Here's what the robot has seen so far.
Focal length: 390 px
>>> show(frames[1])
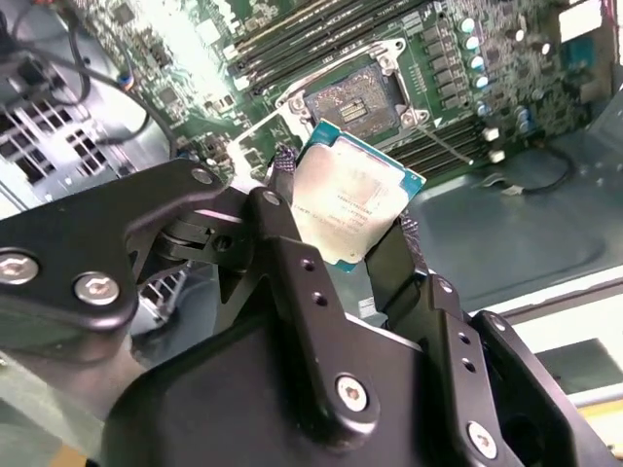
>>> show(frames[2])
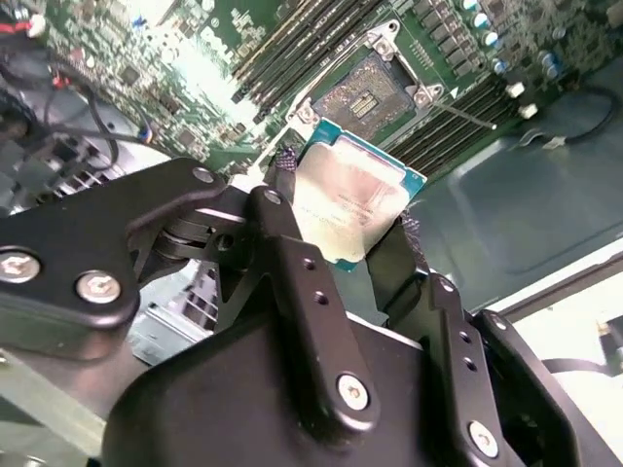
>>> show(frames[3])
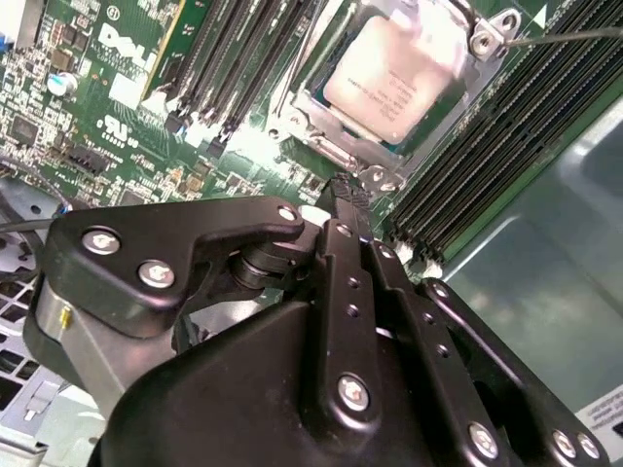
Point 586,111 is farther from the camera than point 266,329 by 10 centimeters.
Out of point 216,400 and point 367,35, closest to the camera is point 216,400.
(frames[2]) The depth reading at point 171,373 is 6 centimeters.
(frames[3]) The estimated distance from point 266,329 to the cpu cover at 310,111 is 12 centimeters.
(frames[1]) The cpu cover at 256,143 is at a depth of 31 centimeters.
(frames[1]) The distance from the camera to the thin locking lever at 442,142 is 31 centimeters.
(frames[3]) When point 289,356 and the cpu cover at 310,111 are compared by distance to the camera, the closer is point 289,356.
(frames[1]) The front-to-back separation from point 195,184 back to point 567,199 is 15 centimeters.
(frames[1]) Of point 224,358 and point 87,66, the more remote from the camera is point 87,66.
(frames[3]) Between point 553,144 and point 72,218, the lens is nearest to point 72,218.
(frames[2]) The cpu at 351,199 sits 14 centimeters from the camera.
